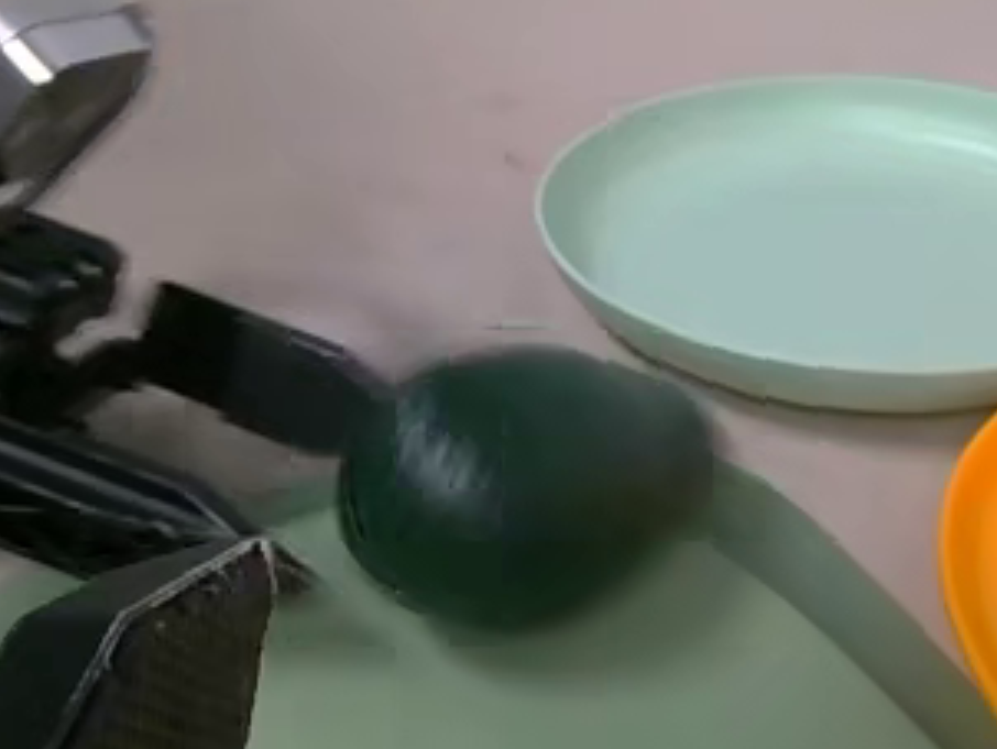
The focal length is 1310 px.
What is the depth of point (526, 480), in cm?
25.1
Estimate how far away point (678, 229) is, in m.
0.417
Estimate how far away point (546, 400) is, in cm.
26.1
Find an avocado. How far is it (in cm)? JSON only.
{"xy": [516, 480], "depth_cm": 25.0}
